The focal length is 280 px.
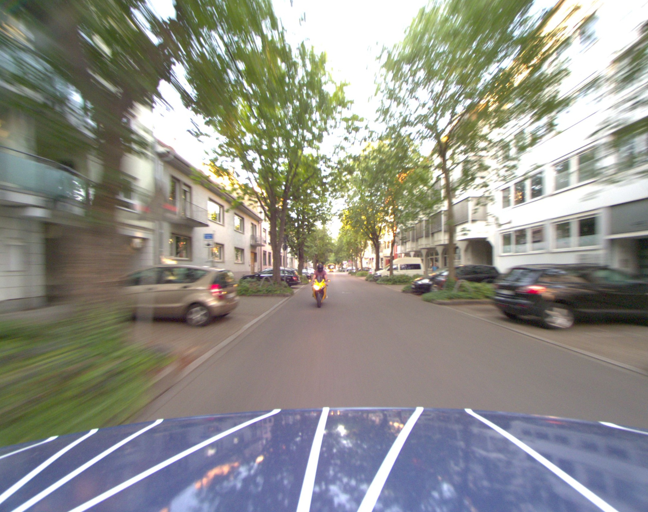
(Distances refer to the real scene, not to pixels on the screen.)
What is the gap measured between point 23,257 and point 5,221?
105 centimetres

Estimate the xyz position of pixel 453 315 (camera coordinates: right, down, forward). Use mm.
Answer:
(4433, 2055, 9400)

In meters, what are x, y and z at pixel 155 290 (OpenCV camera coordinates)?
(-4.26, 0.89, 6.99)

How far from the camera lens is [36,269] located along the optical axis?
8.39 meters

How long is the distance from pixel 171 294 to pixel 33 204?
15.5 ft

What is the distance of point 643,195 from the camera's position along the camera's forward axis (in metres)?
9.82

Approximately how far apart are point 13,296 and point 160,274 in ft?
14.6

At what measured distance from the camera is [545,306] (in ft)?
21.6

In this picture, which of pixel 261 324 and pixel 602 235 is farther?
pixel 602 235

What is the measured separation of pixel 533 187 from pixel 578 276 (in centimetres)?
1224

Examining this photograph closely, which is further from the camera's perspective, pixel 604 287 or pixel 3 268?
pixel 3 268

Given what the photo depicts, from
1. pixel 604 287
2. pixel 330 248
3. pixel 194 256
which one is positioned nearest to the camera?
pixel 604 287

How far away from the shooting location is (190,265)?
17588 mm

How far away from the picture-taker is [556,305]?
21.8 feet

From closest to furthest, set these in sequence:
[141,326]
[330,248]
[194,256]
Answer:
[141,326]
[194,256]
[330,248]

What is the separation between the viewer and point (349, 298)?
13.9 m

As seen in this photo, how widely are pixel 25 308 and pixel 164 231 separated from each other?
711 centimetres

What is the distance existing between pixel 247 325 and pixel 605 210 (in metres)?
14.4

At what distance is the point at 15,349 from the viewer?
9.93 feet

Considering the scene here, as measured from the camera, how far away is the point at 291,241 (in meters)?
28.8

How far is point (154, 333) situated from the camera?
22.7 ft

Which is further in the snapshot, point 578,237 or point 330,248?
point 330,248

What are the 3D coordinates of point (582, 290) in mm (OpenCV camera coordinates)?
(6122, 835, 6471)
